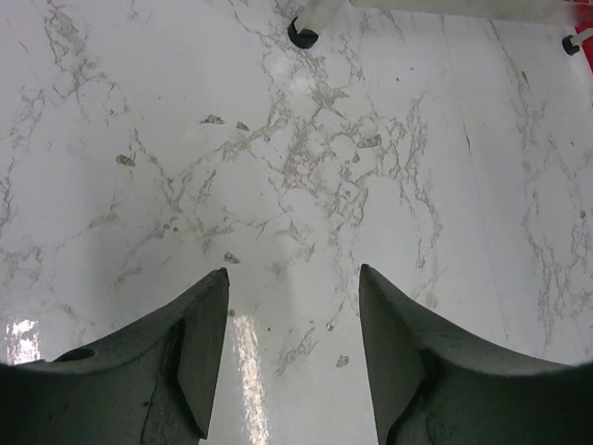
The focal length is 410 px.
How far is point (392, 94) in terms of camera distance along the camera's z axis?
0.344 m

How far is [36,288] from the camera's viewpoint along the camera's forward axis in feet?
0.676

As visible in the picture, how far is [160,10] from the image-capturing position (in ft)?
0.871

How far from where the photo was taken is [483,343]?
81mm

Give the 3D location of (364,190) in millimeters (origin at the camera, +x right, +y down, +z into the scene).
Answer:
(52, -24, 311)

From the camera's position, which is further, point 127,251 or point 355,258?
point 355,258

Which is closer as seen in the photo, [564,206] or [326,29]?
[326,29]

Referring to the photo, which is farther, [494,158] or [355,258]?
[494,158]

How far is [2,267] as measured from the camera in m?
0.201

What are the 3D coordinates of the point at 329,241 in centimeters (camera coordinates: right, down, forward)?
(2.3, 1.4, 28.8)

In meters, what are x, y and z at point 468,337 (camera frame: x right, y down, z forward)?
(0.036, 0.024, 0.085)

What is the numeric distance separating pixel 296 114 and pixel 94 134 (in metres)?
0.135

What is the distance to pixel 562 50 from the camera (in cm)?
48.3

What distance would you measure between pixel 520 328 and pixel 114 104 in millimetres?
369

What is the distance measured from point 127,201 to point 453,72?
31.7 centimetres

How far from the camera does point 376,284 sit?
0.124 m

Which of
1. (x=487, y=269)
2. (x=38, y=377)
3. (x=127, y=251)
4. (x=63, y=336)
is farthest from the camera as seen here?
(x=487, y=269)

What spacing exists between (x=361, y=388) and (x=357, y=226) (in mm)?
114

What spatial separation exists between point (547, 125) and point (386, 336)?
0.440m

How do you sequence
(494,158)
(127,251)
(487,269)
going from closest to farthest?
(127,251)
(487,269)
(494,158)

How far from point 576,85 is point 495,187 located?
224 mm

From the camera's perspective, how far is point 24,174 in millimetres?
213

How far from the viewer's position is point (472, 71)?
0.397 meters
